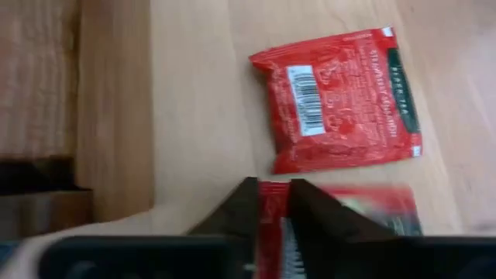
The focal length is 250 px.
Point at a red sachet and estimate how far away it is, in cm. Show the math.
Pixel: (343, 115)
Opposite edges: (323, 38), (349, 166)
Span in the image = √((349 − 323)² + (166 − 38)²) = 131 px
Physical span ≈ 4.8 cm
Distance = focal length × physical span ÷ span in the image = 250 × 4.8 ÷ 131 = 9.2 cm
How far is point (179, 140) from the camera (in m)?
0.085
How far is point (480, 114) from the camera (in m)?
0.110
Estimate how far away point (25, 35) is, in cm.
8.0
